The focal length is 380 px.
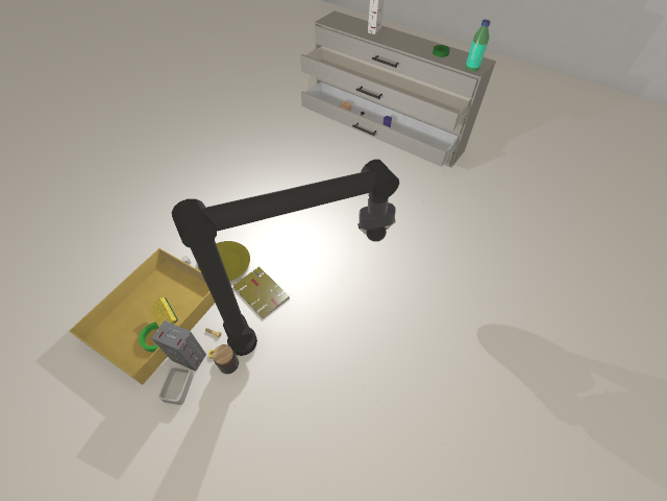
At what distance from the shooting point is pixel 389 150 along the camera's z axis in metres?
1.93

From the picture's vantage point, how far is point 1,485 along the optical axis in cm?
104.9

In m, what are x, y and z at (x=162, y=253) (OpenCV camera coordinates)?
(-0.665, 0.010, 1.467)

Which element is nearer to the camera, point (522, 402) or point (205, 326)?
point (522, 402)

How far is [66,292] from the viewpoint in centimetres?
142.0

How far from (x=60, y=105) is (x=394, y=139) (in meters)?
1.90

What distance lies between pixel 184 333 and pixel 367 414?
0.61 m

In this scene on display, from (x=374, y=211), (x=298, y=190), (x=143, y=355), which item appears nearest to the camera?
(x=298, y=190)

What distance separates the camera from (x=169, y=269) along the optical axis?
1481mm

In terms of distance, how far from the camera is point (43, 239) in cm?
157.1

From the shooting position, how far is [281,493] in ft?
3.42

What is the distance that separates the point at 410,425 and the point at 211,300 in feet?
2.60

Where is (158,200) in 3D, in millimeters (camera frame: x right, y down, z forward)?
(-789, -224, 1709)

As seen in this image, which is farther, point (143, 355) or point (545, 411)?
point (143, 355)

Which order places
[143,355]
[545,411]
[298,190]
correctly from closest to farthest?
[298,190]
[545,411]
[143,355]

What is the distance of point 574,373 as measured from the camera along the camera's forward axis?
4.100 feet

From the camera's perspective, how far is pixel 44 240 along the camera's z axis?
5.144 ft

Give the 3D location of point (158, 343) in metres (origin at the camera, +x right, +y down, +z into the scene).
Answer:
(-0.526, 0.281, 1.138)

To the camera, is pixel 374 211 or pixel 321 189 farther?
pixel 374 211

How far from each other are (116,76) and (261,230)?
5.288ft

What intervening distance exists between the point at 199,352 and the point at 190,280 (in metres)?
0.33

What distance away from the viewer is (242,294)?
1402 millimetres

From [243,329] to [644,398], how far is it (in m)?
1.29
